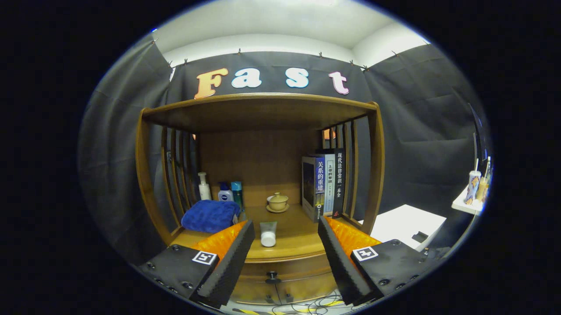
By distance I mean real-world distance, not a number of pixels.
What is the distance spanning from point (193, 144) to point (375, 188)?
2.283 ft

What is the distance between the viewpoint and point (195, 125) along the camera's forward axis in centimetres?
40.9

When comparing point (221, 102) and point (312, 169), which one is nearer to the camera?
point (221, 102)

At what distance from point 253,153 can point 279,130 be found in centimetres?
16.8

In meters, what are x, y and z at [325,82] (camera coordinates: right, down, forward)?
(0.361, -0.790, 1.015)

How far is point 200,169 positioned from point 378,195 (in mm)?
697

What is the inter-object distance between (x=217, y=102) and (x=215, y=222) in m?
0.384

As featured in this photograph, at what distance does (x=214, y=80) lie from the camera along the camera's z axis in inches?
33.96

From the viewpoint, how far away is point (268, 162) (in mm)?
655

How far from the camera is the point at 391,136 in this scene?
1.050 metres

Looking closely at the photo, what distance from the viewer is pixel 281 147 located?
26.02 inches

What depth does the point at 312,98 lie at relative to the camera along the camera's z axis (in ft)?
0.916

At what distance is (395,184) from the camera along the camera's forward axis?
1.008 meters

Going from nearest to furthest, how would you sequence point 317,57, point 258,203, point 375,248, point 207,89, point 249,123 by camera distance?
point 375,248
point 249,123
point 258,203
point 207,89
point 317,57

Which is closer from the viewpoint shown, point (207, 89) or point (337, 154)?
point (337, 154)

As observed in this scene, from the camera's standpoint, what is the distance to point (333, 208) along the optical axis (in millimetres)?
471

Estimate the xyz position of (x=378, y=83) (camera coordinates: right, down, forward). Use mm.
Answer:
(1044, -1013, 1085)
